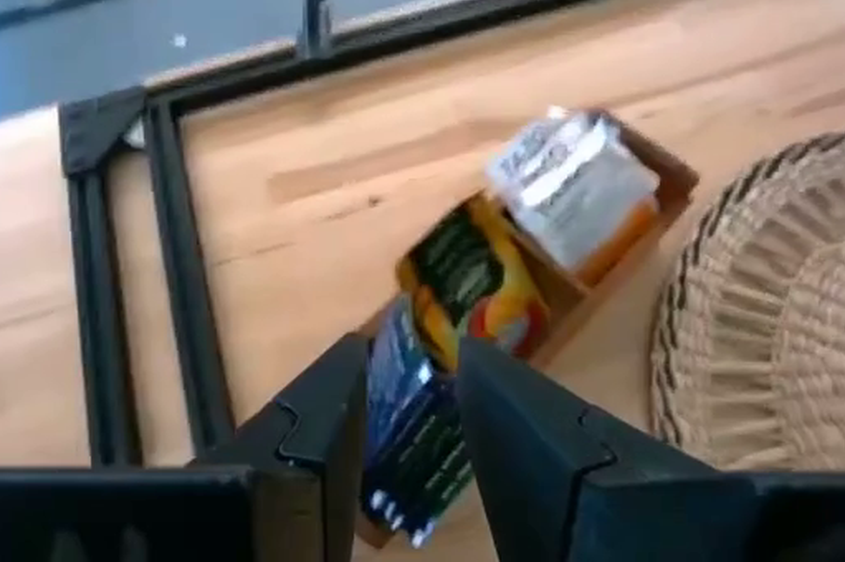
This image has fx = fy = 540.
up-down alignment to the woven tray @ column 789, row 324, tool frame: down: 7.6 centimeters
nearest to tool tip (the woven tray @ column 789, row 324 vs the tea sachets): the tea sachets
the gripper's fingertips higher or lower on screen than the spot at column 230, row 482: higher
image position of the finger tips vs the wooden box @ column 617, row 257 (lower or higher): lower
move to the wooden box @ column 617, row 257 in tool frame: right: 12.0 centimeters, down: 3.6 centimeters, forward: 17.4 centimeters
